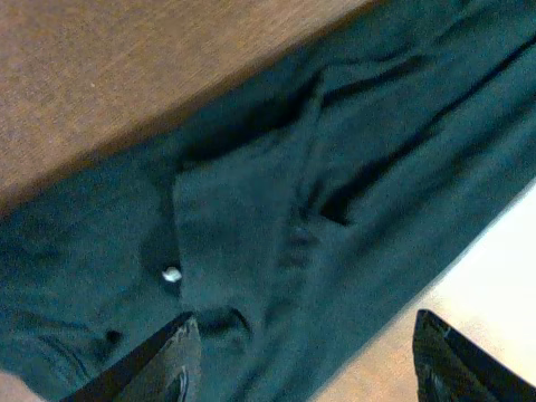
If the jaws kept going straight ahead, would they pass within 5 centimeters of the trousers at column 287, row 201? (Y/N)

Y

how far till the fingertips are even with the trousers at column 287, row 201
Answer in centimeters. A rough figure will do.

12

